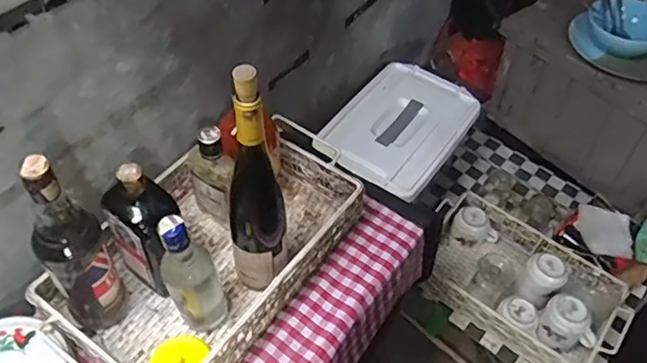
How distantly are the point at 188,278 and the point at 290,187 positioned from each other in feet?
1.023

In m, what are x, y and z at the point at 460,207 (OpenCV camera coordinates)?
(0.320, 0.061, 1.307)

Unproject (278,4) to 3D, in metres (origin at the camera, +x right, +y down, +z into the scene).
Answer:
(-0.074, -0.289, 0.915)

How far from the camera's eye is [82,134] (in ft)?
2.308

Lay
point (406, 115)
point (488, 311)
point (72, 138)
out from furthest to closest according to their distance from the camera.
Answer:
point (406, 115)
point (488, 311)
point (72, 138)

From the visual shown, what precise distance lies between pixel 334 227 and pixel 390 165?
374 mm

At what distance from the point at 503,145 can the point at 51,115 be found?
4.009 ft

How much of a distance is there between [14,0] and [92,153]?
9.21 inches

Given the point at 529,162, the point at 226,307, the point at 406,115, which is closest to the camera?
the point at 226,307

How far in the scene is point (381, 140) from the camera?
1.220 meters

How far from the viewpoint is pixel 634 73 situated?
4.227ft

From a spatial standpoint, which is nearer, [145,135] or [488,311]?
[145,135]

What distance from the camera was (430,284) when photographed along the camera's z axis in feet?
3.936

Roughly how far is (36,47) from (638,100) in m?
1.191

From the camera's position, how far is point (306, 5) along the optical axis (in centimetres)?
99.3

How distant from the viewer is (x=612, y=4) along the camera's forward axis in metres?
1.340

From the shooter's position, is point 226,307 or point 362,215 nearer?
point 226,307

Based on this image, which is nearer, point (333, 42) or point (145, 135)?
point (145, 135)

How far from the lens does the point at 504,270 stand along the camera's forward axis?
1142mm

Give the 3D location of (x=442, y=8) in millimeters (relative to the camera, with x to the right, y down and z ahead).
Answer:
(352, -512, 1651)

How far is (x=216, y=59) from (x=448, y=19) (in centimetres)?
104.8

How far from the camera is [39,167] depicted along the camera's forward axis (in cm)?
55.3

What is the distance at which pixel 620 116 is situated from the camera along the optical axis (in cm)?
130.1
